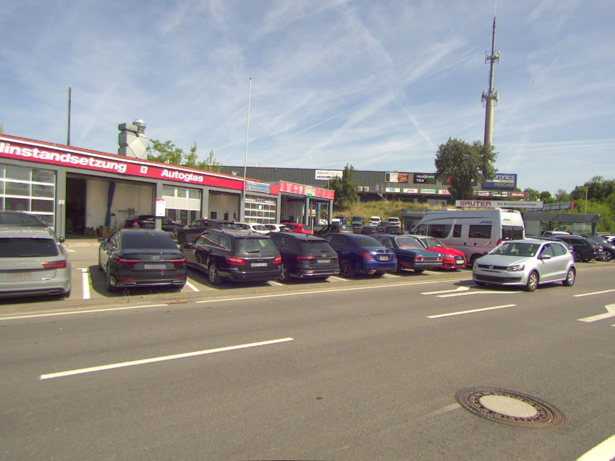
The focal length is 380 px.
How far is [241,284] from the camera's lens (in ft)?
32.1

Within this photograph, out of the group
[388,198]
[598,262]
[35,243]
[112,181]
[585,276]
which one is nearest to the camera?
[35,243]

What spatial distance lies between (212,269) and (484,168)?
2561 inches

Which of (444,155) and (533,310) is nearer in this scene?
(533,310)

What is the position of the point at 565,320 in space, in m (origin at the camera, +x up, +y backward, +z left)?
(-1.55, -7.04, -4.60)

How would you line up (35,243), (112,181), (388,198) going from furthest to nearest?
(388,198), (112,181), (35,243)

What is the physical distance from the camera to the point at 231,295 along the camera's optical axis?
8686 millimetres

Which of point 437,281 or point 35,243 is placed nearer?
point 35,243

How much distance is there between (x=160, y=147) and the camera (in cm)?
4481

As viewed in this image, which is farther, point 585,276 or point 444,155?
point 444,155

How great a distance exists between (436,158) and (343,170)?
17099mm

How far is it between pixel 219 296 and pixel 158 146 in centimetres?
4055

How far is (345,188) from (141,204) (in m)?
49.1

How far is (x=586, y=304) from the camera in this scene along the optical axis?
875cm

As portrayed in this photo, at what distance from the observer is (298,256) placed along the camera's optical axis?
10.9m

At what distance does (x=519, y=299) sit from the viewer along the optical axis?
29.6 feet

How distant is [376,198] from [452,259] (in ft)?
207

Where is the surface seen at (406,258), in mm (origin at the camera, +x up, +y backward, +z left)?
(-998, -14351, -3662)

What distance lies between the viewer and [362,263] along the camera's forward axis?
12592 millimetres

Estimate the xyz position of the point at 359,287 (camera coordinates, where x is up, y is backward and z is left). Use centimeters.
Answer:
(-149, -1024, -139)

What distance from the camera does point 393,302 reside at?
830 centimetres

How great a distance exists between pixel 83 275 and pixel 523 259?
12.7 metres

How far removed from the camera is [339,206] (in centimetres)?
7557
